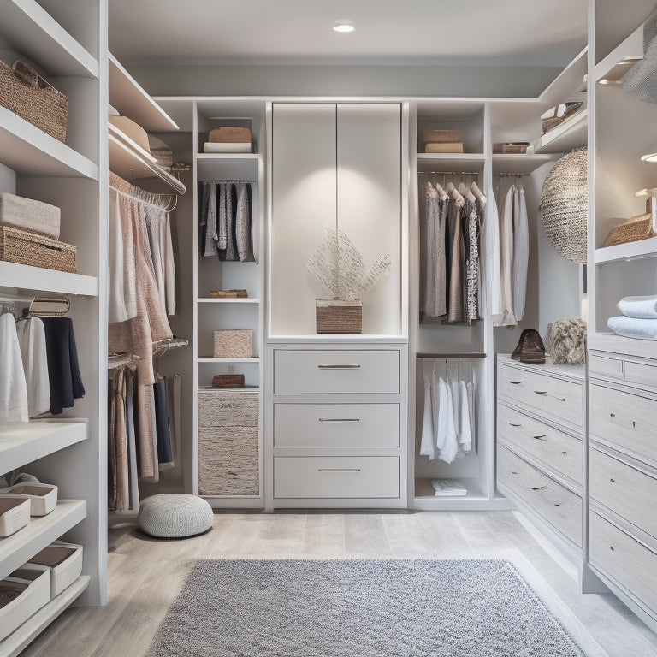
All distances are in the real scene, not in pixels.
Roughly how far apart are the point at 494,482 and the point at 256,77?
9.65 ft

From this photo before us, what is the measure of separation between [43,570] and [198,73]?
317cm

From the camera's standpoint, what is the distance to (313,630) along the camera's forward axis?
92.0 inches

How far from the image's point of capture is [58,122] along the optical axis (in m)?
2.30

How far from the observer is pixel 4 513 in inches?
80.2

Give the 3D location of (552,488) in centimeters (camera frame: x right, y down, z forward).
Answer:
(103, 74, 303)

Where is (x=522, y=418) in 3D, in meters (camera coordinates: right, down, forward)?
(1.01, 0.47, 3.45)

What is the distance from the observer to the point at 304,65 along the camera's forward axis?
426 centimetres

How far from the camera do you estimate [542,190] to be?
3.64m

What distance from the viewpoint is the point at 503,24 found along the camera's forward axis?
3650 millimetres

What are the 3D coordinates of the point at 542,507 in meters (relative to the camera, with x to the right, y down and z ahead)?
(1.02, 0.86, 3.15)

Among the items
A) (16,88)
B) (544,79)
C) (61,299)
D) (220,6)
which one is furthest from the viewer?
(544,79)

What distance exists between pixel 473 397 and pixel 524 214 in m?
1.17

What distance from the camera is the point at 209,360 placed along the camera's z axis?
12.9 ft

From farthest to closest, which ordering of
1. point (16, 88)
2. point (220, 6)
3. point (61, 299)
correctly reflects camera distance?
point (220, 6)
point (61, 299)
point (16, 88)

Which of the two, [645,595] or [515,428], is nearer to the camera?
[645,595]

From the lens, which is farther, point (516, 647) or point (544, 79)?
point (544, 79)

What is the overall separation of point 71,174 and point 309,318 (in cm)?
191

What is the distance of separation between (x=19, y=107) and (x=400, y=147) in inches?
96.4

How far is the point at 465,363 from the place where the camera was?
425cm

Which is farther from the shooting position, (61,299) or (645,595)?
(61,299)

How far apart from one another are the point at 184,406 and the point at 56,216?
2.21 meters

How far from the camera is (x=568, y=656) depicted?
2.14 metres
